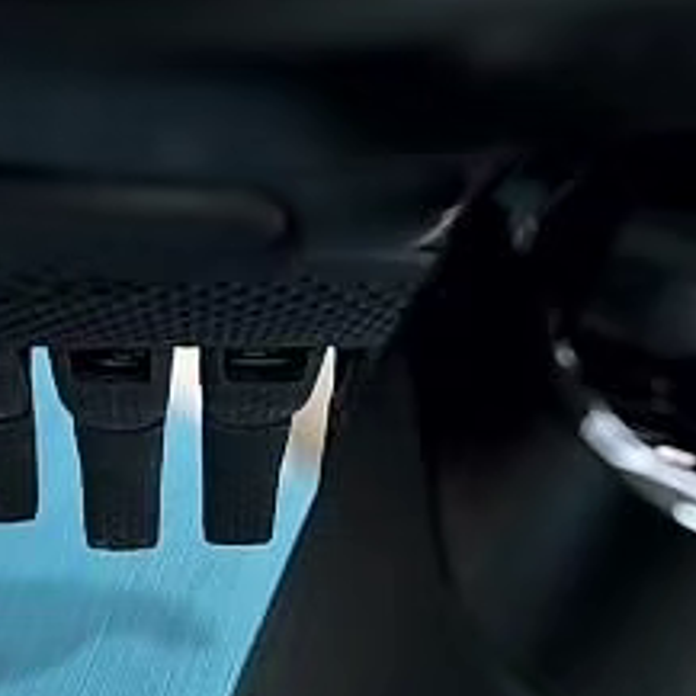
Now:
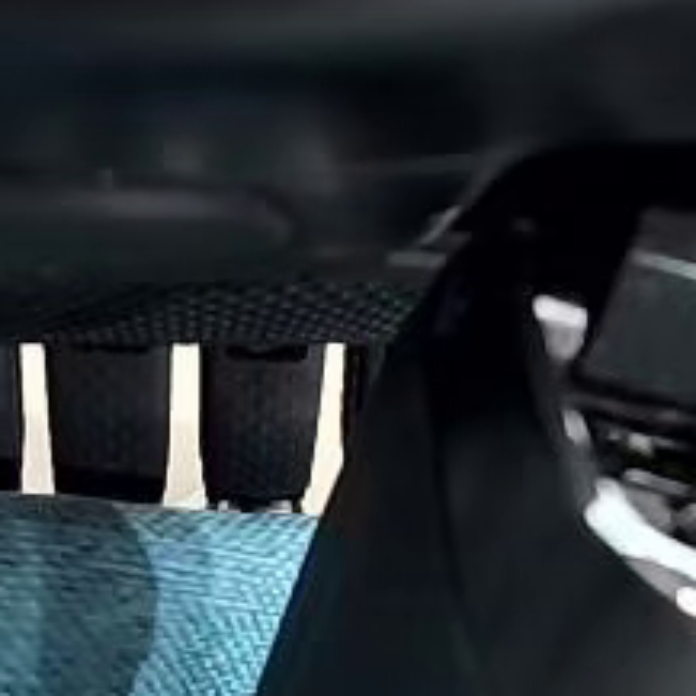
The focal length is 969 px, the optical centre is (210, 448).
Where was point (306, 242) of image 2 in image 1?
on the gripper
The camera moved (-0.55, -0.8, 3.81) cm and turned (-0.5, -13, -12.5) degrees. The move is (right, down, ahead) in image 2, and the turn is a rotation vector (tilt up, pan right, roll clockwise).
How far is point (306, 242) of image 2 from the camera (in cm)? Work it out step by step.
Match in image 1: it moves with the camera, so can't triangulate
Estimated depth ≈ 7.4 cm
